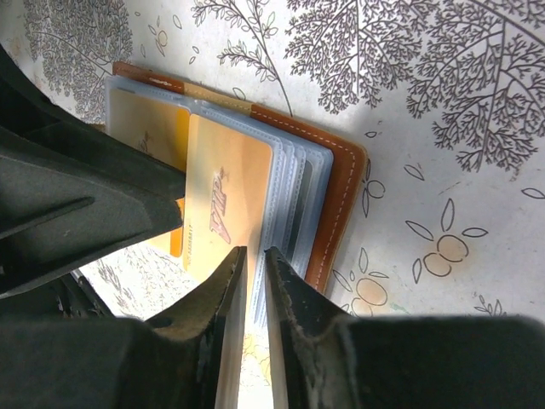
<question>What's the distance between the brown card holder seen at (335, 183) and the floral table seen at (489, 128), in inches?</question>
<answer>2.0 in.</answer>
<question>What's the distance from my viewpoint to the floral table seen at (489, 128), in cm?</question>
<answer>10.7 cm.</answer>
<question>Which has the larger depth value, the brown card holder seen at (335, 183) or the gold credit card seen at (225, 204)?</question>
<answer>The gold credit card.</answer>
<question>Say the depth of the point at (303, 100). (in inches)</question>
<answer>5.6 in.</answer>
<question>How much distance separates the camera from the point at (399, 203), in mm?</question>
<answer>129 mm.</answer>
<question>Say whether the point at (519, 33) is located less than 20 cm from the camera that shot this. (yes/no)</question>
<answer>Yes.</answer>
